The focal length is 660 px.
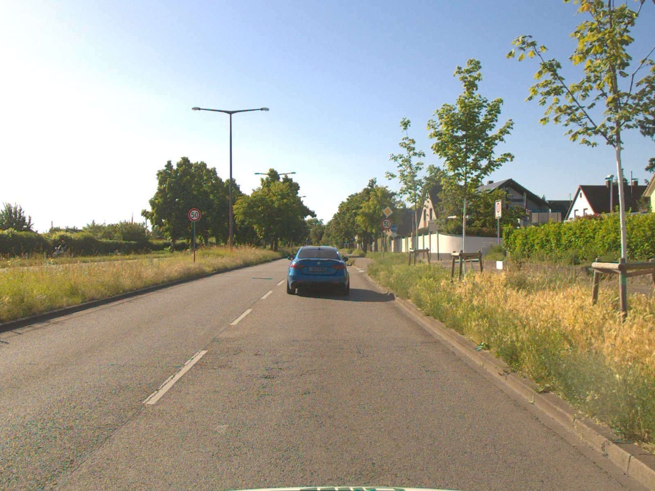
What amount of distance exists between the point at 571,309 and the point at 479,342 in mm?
1766

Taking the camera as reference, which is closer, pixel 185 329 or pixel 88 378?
pixel 88 378

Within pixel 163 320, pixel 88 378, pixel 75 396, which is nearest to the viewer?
pixel 75 396

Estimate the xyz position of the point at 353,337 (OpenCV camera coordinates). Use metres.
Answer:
(0.44, 1.45, 11.00)

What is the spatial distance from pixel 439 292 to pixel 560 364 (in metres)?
8.36

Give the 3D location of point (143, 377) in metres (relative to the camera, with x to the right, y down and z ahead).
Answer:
(-2.09, 1.43, 7.50)

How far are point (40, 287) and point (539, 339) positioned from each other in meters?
10.9

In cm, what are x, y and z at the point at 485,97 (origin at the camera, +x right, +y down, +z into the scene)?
(405, -362, 1703)

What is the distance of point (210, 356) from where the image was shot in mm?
8986

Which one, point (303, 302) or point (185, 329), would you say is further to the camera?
point (303, 302)

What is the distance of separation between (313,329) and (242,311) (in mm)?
3351

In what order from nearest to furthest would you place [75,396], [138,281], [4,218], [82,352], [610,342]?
1. [75,396]
2. [610,342]
3. [82,352]
4. [138,281]
5. [4,218]

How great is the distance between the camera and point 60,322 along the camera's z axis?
487 inches

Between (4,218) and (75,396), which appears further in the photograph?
(4,218)

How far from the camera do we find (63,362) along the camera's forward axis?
841 cm

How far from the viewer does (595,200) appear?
80.4 m

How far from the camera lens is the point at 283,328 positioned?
38.9ft

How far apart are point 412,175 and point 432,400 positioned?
19554mm

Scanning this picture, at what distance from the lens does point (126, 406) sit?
6.12 metres

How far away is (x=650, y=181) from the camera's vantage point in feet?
111

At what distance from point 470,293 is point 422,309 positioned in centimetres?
166

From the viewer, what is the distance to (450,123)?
16.9m

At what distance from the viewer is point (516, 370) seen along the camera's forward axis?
7686 mm
